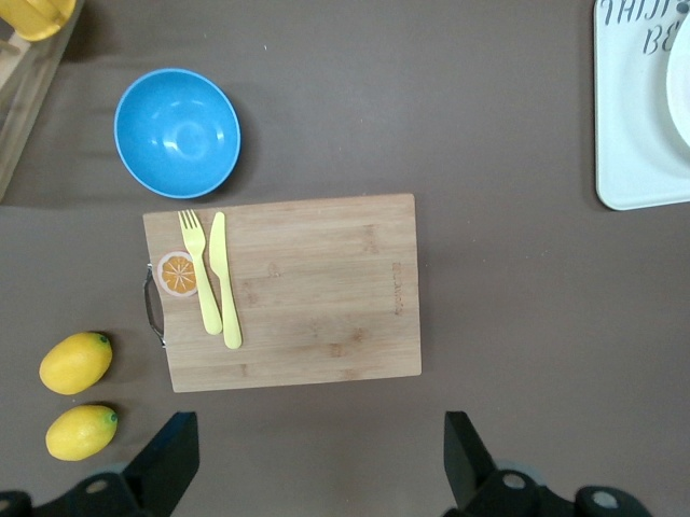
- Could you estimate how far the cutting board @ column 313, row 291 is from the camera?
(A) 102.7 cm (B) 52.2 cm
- (B)
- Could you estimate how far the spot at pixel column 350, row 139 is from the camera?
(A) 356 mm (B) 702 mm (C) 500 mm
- (C)
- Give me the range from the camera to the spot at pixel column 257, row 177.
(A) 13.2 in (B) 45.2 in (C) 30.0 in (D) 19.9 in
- (D)
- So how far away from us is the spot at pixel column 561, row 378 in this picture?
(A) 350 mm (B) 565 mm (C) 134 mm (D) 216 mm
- (B)
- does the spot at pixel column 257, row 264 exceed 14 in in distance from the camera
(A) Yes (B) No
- (A)
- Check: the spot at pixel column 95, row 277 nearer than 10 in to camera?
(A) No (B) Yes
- (A)
